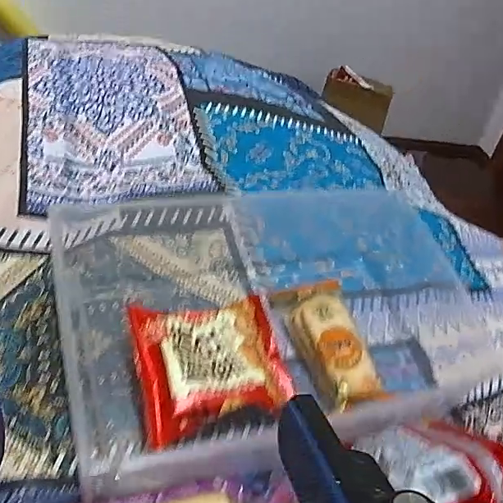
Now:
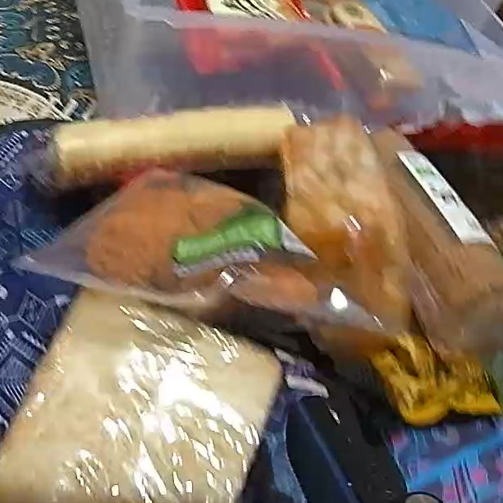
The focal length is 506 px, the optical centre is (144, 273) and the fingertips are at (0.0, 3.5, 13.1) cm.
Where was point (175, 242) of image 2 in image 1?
out of view
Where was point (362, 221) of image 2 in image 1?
out of view
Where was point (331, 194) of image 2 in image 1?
out of view
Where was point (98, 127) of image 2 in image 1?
out of view
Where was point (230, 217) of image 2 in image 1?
out of view
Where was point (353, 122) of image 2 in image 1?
out of view
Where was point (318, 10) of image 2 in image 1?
[287, 320]
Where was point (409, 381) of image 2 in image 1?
out of view
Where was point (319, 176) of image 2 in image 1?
out of view
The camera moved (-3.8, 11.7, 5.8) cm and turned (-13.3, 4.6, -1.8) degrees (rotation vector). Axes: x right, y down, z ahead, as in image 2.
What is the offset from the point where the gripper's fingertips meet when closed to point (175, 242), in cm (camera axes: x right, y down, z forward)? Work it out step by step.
Same point in image 1: out of view, so can't triangulate
Depth by eye ~ 12.9 cm
Right of the camera = (x - centre x) * depth / focal length = (175 - 144) * 12.9 / 506 = 0.8 cm
Down from the camera = (y - centre y) * depth / focal length = (242 - 273) * 12.9 / 506 = -0.8 cm
From the fingertips = (right, down, depth) - fingertips = (0.8, -0.8, 12.9) - (0.0, 3.5, 13.1) = (0.8, -4.3, -0.2) cm
Between the fingers? no
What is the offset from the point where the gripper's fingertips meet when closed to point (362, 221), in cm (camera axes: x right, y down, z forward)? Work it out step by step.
Same point in image 1: out of view, so can't triangulate
Depth by eye ~ 12.4 cm
Right of the camera ~ 5.7 cm
Down from the camera ~ -1.4 cm
From the fingertips = (right, down, depth) - fingertips = (5.7, -1.4, 12.4) - (0.0, 3.5, 13.1) = (5.7, -4.9, -0.7) cm
Between the fingers? no
